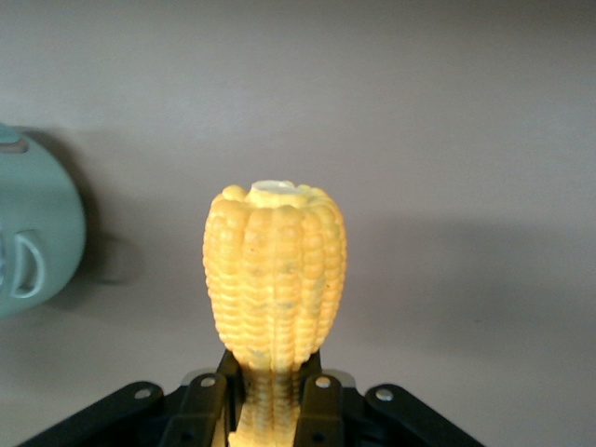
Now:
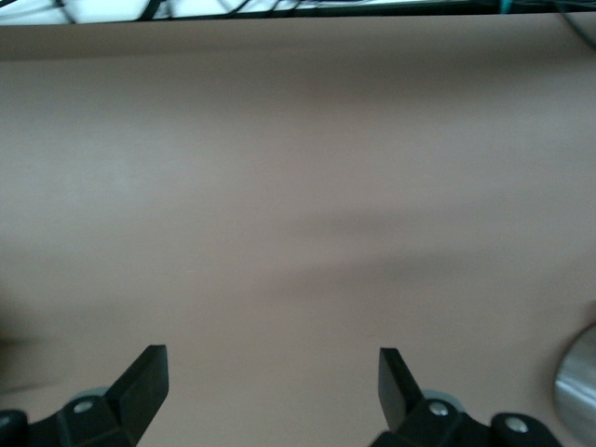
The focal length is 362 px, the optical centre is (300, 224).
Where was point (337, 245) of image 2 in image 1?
[464, 202]
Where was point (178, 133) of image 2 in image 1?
[305, 40]
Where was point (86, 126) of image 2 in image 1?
[210, 21]
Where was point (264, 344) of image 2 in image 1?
[352, 297]
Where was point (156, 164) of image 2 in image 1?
[275, 73]
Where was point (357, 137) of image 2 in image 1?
[523, 69]
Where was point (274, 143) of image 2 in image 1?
[413, 65]
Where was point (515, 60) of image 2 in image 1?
out of view
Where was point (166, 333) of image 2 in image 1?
hidden
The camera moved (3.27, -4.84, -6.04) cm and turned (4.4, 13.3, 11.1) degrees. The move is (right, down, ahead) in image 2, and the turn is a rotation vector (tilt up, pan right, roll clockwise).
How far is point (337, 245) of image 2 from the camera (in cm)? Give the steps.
In image 1: (464, 202)
Lens distortion: small
Without the rotation = (464, 202) rotated by (-4.4, -13.3, -11.1) degrees = (367, 209)
Disparity in y = 209 - 245 = -36 px
Pixels from centre = 209 - 224 = -15 px
Depth = (focal length · move down - pixels from centre · move ahead) / disparity = (362 · (-4.84) - (-15) · (-6.04)) / (-36) = (-1752.08 - 90.6) / (-36) = -1842.68 / (-36) = 51.2 cm
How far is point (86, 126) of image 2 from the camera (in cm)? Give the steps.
In image 1: (210, 21)
Lens distortion: small
Without the rotation = (210, 21) rotated by (-4.4, -13.3, -11.1) degrees = (81, 68)
Disparity in y = 68 - 126 = -58 px
Pixels from centre = 68 - 224 = -156 px
Depth = (focal length · move down - pixels from centre · move ahead) / disparity = (362 · (-4.84) - (-156) · (-6.04)) / (-58) = (-1752.08 - 942.24) / (-58) = -2694.32 / (-58) = 46.5 cm
